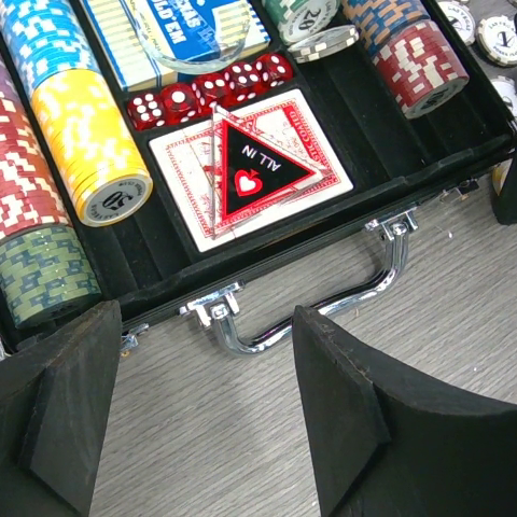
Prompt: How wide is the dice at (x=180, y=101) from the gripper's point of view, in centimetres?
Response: 1.8 centimetres.

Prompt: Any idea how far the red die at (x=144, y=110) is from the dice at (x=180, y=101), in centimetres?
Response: 2.0 centimetres.

